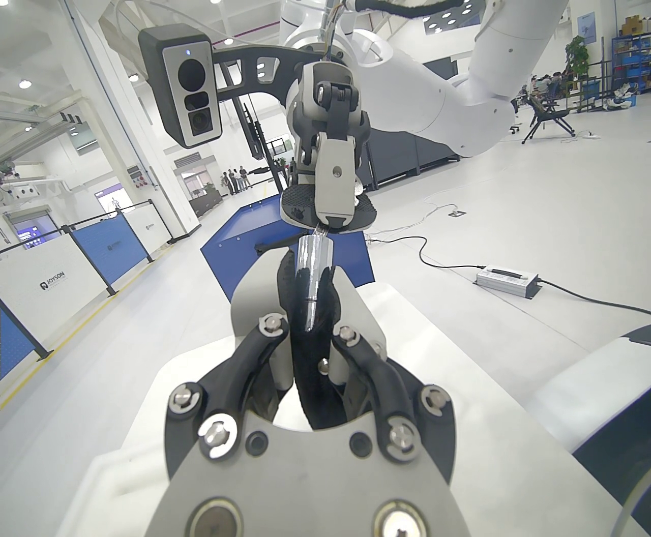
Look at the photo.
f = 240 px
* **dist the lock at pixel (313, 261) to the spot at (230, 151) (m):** 7.72
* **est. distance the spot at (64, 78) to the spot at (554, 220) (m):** 7.21
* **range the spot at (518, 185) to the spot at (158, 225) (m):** 6.50
